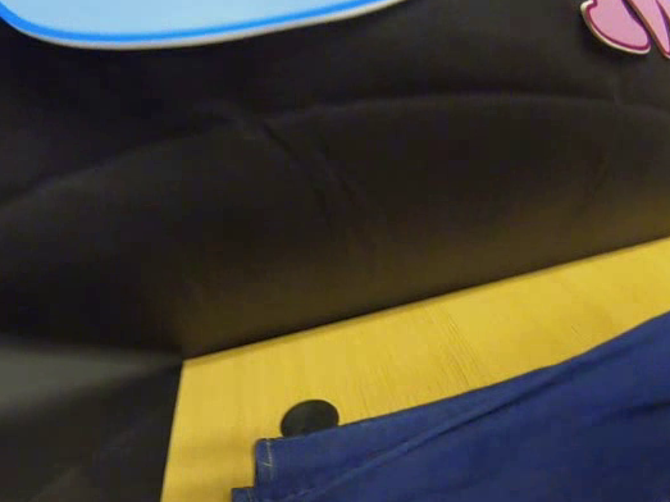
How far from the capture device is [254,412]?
35.3 centimetres

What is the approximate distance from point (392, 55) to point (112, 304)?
0.978 ft

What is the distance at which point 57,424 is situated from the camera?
12.23 inches

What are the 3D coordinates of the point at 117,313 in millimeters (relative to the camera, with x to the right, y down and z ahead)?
(-183, 54, 308)

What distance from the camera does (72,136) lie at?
0.20 metres

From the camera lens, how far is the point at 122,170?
0.23 metres

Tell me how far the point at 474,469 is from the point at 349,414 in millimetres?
127

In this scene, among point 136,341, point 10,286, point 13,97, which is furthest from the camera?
point 136,341

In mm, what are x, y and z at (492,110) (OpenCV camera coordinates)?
(117, -120, 269)

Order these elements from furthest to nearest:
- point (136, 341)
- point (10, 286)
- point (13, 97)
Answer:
point (136, 341)
point (10, 286)
point (13, 97)

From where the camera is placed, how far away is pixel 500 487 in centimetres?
24.2

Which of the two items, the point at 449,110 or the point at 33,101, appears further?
the point at 449,110

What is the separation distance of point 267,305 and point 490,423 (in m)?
0.23

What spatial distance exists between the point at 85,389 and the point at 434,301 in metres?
0.40

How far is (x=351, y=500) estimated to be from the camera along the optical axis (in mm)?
251

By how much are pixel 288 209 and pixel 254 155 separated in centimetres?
5.5

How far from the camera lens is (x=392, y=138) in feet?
0.89

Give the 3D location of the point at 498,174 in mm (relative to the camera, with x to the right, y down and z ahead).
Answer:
(134, -75, 313)

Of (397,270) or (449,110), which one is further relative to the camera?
(397,270)

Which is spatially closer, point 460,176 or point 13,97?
point 13,97

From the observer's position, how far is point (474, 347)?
15.20 inches

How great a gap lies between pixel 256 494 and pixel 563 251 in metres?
0.42

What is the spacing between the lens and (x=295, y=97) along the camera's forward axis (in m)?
0.23
